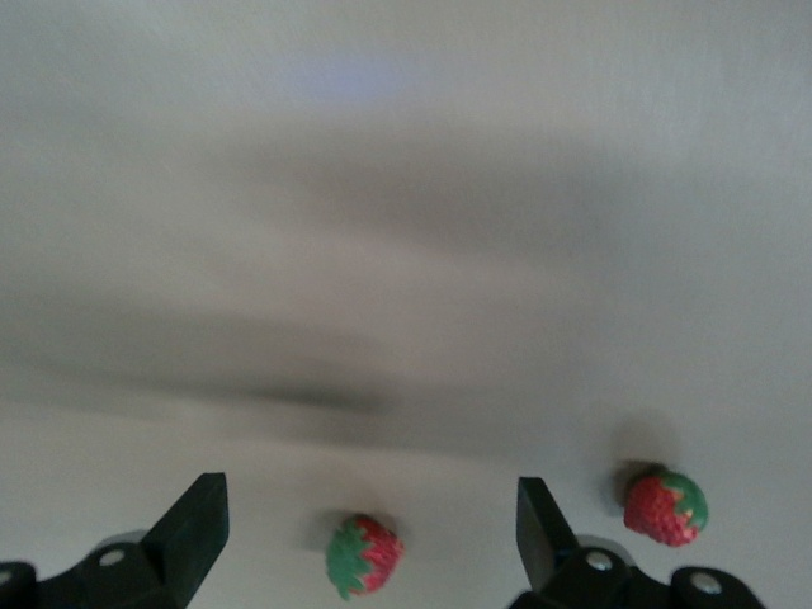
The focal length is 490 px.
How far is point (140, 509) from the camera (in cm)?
21.8
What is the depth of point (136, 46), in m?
0.145
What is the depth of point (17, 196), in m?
0.160
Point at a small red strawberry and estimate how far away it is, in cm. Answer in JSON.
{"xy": [666, 506], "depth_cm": 21.8}
